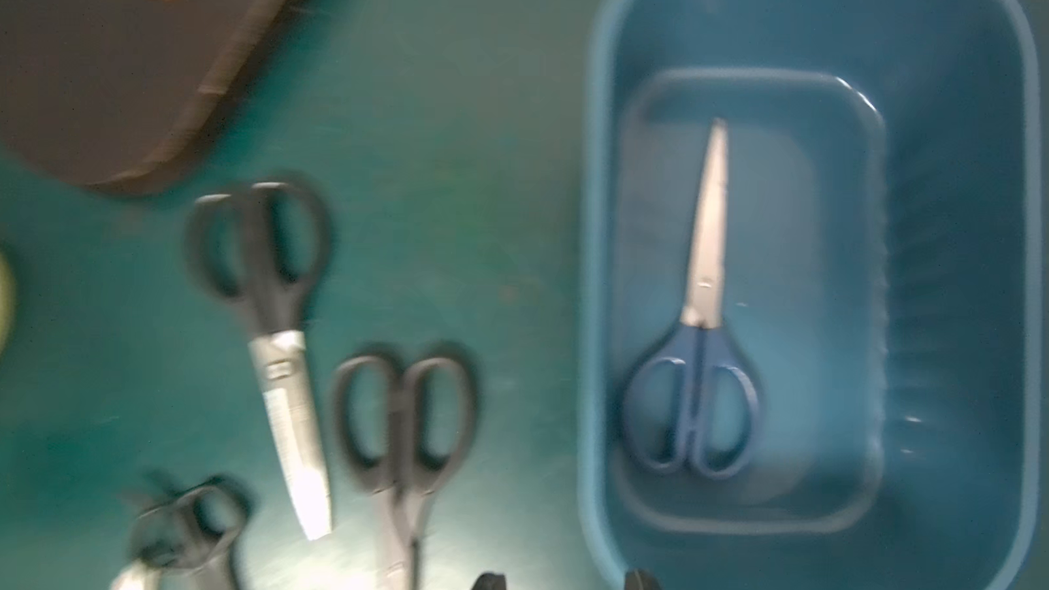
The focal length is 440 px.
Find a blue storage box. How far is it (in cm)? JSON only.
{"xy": [868, 76], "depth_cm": 20.6}
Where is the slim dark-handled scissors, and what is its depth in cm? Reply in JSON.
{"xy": [267, 299], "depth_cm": 22.5}
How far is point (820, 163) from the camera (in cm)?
22.4
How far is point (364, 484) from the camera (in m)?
0.228
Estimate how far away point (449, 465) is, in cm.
22.7
